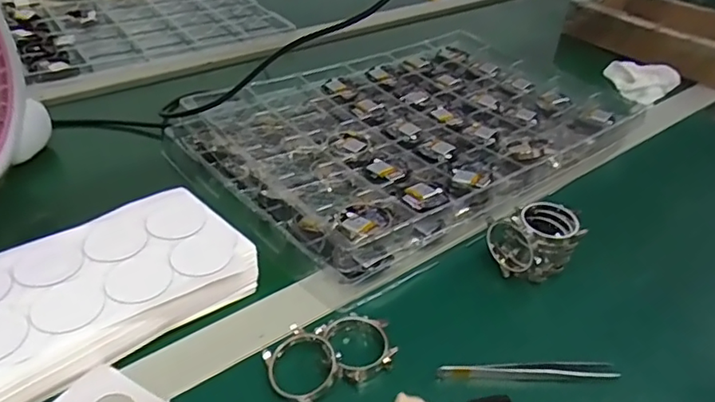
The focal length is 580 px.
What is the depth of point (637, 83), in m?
0.789
